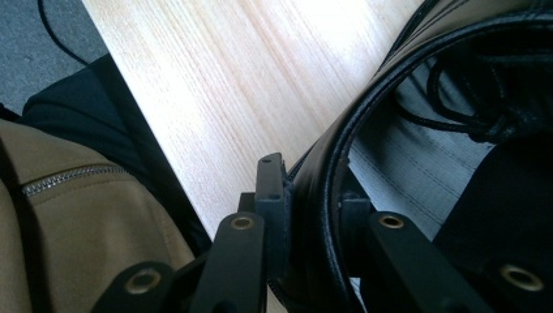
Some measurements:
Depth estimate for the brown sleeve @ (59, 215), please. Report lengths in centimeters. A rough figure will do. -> 17 centimeters
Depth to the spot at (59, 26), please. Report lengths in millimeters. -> 840 millimeters
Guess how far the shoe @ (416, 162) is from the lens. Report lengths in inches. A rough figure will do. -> 7 inches
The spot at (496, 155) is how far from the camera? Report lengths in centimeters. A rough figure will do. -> 17 centimeters
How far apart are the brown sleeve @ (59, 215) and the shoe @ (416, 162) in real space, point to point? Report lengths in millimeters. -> 217 millimeters
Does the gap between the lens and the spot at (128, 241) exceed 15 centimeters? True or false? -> true
